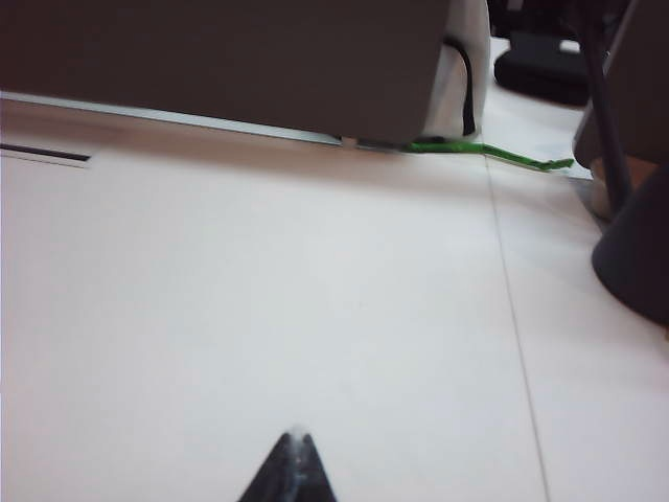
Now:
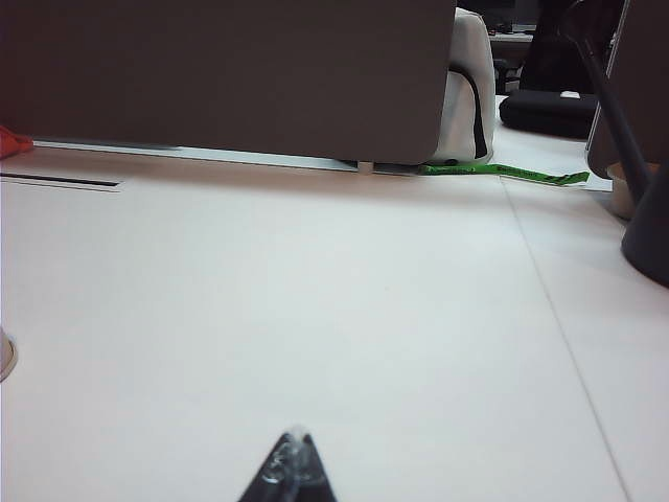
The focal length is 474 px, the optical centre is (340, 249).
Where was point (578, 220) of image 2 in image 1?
[555, 218]
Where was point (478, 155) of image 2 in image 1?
[465, 132]
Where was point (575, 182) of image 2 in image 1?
[559, 168]
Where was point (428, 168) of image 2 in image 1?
[412, 145]
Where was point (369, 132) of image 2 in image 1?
[355, 109]
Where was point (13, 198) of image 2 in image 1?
out of view
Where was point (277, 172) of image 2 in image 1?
[258, 143]
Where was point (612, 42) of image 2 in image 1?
[614, 30]
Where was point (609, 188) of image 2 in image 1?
[591, 178]
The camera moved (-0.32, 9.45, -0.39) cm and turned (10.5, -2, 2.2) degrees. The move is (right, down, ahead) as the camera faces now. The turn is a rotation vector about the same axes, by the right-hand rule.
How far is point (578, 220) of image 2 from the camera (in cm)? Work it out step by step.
Same point in image 1: (555, 218)
Lens distortion: small
Without the rotation = (555, 218) rotated by (-10.5, 2, -2.2) degrees = (576, 297)
Disparity in y = 297 - 220 = 77 px
Pixels from centre = 297 - 249 = 48 px
Depth = (focal length · move down - pixels from centre · move ahead) / disparity = (474 · 9.45 - 48 · (-0.39)) / 77 = (4479.3 - (-18.72)) / 77 = 4498.02 / 77 = 58.4 cm
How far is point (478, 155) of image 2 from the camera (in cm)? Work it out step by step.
Same point in image 1: (465, 132)
Lens distortion: small
Without the rotation = (465, 132) rotated by (-10.5, 2, -2.2) degrees = (476, 216)
Disparity in y = 216 - 155 = 61 px
Pixels from centre = 216 - 249 = -33 px
Depth = (focal length · move down - pixels from centre · move ahead) / disparity = (474 · 9.45 - (-33) · (-0.39)) / 61 = (4479.3 - 12.87) / 61 = 4466.43 / 61 = 73.2 cm
